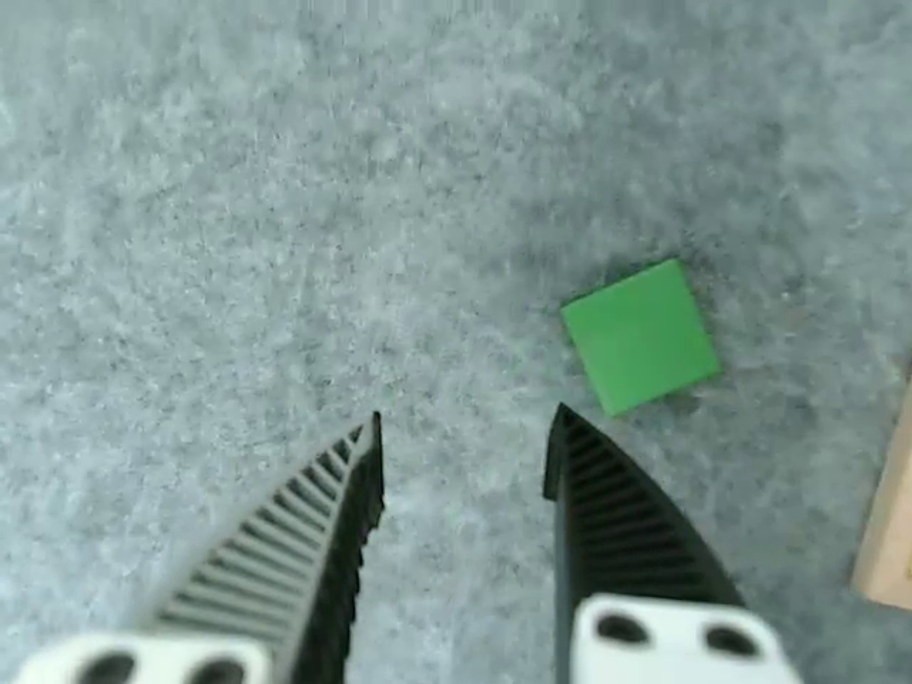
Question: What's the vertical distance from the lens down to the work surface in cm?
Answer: The lens's height over the work surface is 19.7 centimetres.

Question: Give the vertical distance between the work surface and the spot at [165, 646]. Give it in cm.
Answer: Relative to the work surface, the height of the spot at [165, 646] is 12.9 centimetres.

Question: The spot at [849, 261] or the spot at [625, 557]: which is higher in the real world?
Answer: Of the spot at [849, 261] and the spot at [625, 557], the spot at [625, 557] is higher.

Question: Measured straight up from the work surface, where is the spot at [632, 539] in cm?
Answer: Measured up from the work surface, the spot at [632, 539] is at 10.6 centimetres.

